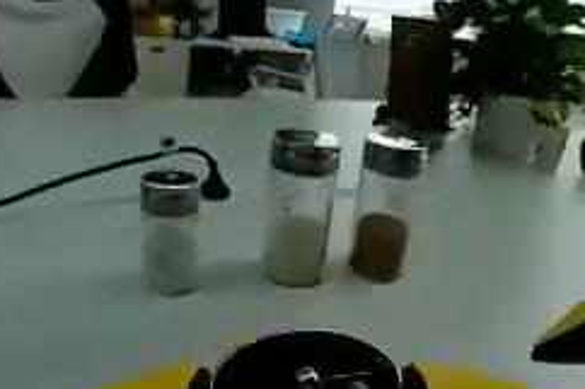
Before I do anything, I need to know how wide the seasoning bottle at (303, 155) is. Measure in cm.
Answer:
Close to 4.8 centimeters.
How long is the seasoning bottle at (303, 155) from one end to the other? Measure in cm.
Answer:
Best guess, 12.7 centimeters.
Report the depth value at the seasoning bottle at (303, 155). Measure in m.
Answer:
I'd estimate 0.383 meters.
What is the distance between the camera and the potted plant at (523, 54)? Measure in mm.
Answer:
About 909 millimeters from the camera.
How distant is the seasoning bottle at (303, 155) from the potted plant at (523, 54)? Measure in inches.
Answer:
roughly 27.3 inches
